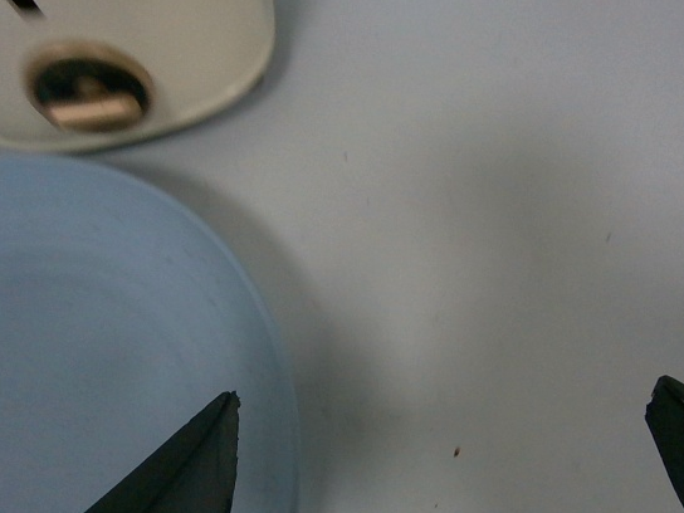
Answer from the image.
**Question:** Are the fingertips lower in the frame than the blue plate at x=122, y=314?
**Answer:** Yes.

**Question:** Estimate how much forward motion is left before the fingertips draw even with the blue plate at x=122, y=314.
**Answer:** It's 9.2 centimetres.

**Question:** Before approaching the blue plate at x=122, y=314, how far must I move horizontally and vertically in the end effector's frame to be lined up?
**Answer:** Move the gripper 11.3 centimetres left and 4.3 centimetres down.

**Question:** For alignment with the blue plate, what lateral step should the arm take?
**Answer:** 11.3 centimetres left.

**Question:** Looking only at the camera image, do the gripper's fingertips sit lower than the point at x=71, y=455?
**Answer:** No.

